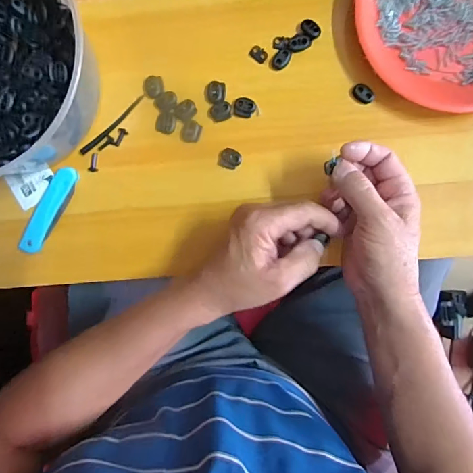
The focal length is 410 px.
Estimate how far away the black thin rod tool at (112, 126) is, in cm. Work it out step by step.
Opposite edges: (80, 154), (144, 97)
Real span across the line of sight: about 9.0 cm
Apparent span = sqrt((144 - 80)^2 + (154 - 97)^2) = 86 px
Depth = focal length * real span / apparent span = 410 * 9.0 / 86 = 42.9 cm
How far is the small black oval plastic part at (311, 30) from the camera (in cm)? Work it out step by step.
Opposite edges: (301, 22), (320, 35)
Real span across the line of sight: about 2.3 cm
Apparent span = sqrt((320 - 301)^2 + (35 - 22)^2) = 23 px
Depth = focal length * real span / apparent span = 410 * 2.3 / 23 = 41.0 cm
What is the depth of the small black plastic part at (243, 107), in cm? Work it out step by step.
Opposite edges: (232, 107), (257, 108)
Real span across the line of sight: about 2.5 cm
Apparent span = sqrt((257 - 232)^2 + (108 - 107)^2) = 25 px
Depth = focal length * real span / apparent span = 410 * 2.5 / 25 = 41.0 cm
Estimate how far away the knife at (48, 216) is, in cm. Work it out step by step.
Opposite edges: (72, 167), (25, 253)
Real span across the line of sight: about 10.4 cm
Apparent span = sqrt((72 - 25)^2 + (253 - 167)^2) = 98 px
Depth = focal length * real span / apparent span = 410 * 10.4 / 98 = 43.5 cm
